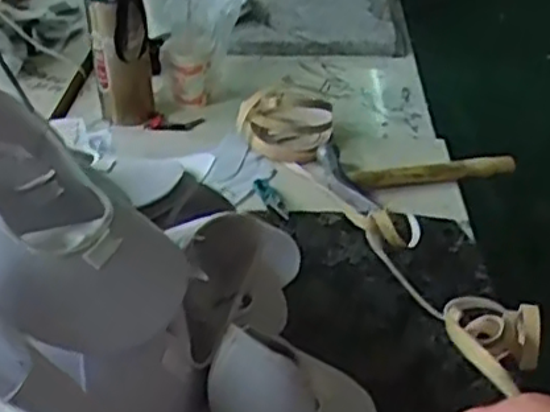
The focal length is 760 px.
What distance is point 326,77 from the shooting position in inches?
46.69

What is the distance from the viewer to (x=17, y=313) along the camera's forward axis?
444 millimetres

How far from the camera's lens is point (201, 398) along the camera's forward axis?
0.505 m

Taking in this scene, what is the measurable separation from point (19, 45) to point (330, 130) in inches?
20.33

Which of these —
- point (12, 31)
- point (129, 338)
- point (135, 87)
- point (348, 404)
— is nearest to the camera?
point (129, 338)

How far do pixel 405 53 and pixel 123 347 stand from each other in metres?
0.891

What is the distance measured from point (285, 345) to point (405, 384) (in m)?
0.113

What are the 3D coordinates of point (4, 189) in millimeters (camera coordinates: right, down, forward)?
(-179, -11, 499)

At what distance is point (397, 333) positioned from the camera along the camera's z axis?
69.9cm

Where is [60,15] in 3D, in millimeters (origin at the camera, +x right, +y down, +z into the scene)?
(-375, -332, 1310)

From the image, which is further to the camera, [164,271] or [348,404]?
[348,404]

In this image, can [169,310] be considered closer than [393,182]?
Yes

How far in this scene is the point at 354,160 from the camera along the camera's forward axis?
1002 mm

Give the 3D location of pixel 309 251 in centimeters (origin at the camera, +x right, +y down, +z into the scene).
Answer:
(3.5, 4.6, 77.9)

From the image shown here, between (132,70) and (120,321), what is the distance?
1.968 ft

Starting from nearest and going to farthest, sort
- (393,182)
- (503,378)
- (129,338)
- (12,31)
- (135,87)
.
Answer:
1. (129,338)
2. (503,378)
3. (393,182)
4. (135,87)
5. (12,31)

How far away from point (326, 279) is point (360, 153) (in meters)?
0.307

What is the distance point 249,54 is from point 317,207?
452 mm

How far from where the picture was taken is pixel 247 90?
129.4cm

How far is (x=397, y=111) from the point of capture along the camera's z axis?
109.0cm

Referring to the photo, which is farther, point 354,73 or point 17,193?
point 354,73

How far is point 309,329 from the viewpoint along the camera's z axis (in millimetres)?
697

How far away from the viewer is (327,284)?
748mm
